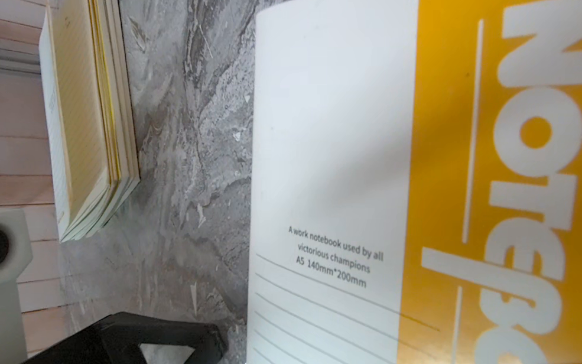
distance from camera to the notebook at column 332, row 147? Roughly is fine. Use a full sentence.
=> The depth of the notebook at column 332, row 147 is 6 inches.
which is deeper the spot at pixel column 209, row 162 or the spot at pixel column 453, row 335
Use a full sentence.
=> Of the pair the spot at pixel column 209, row 162 and the spot at pixel column 453, row 335, the one farther out is the spot at pixel column 209, row 162.
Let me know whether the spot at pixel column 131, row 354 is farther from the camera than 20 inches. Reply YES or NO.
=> NO
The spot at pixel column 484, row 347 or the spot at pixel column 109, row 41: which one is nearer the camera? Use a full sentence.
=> Comparing the spot at pixel column 484, row 347 and the spot at pixel column 109, row 41, the smaller distance from the camera belongs to the spot at pixel column 484, row 347.
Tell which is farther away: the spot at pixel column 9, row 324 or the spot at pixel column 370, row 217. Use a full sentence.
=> Between the spot at pixel column 9, row 324 and the spot at pixel column 370, row 217, the more distant from the lens is the spot at pixel column 9, row 324.
